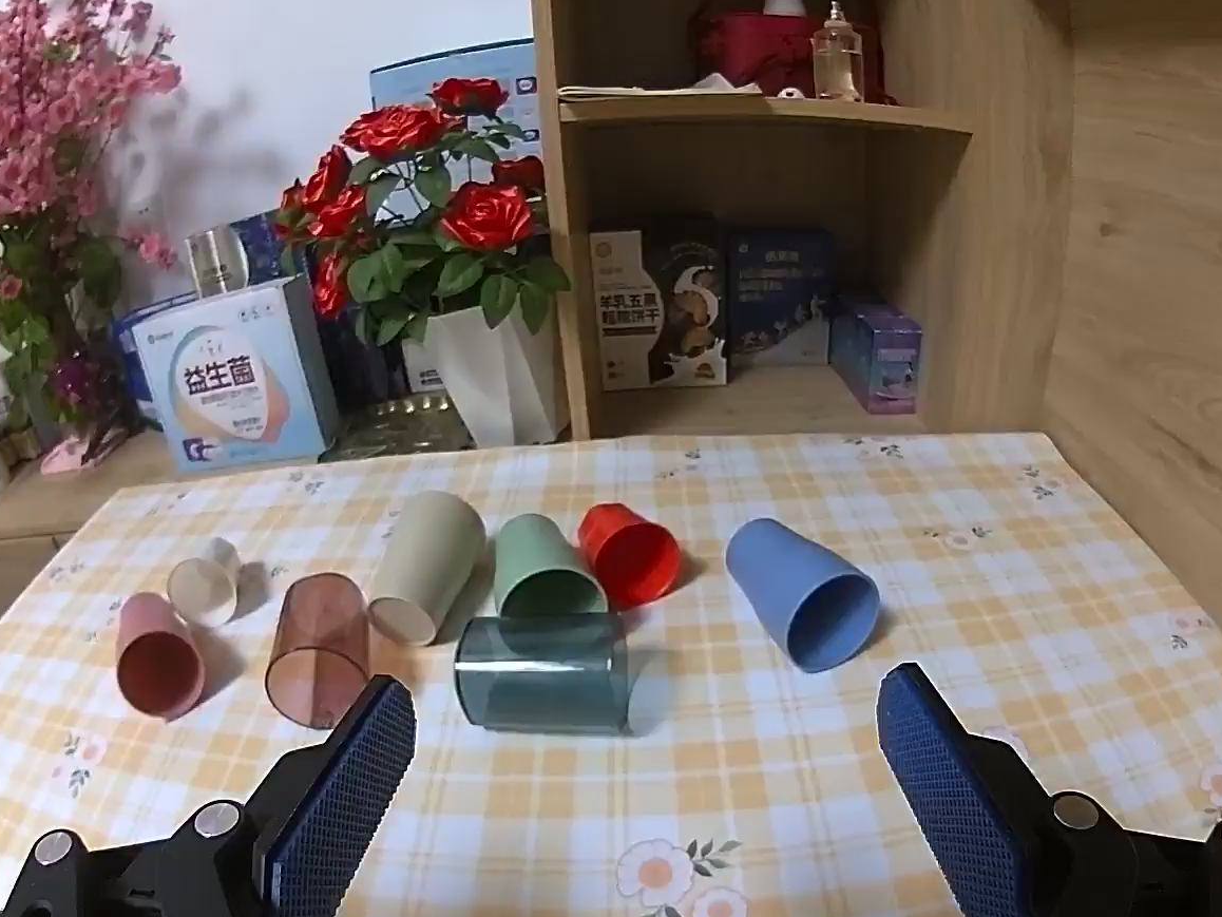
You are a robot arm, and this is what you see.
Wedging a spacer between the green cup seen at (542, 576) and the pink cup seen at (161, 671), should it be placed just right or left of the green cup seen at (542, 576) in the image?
left
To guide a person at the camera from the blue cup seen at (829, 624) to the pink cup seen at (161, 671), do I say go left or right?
left
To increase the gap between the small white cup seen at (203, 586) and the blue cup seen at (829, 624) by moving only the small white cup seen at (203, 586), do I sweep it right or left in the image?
left
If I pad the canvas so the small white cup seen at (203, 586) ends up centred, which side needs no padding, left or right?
right
